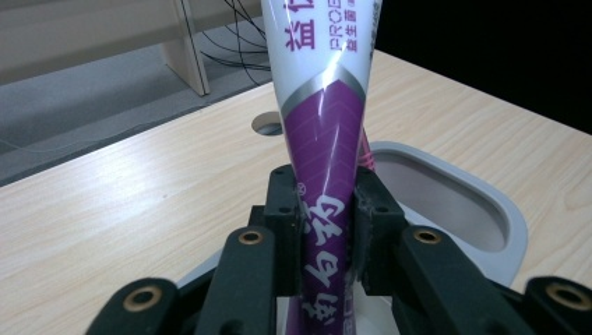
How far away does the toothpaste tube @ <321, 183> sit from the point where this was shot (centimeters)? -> Close to 8.5 centimeters.
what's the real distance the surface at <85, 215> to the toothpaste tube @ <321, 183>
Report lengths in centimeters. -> Around 27.1 centimeters.
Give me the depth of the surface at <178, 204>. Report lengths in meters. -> It's 0.276 meters away.
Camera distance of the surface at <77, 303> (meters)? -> Maybe 0.212 meters.
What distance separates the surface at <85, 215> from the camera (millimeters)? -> Around 269 millimeters.
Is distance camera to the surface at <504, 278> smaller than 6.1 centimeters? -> No.
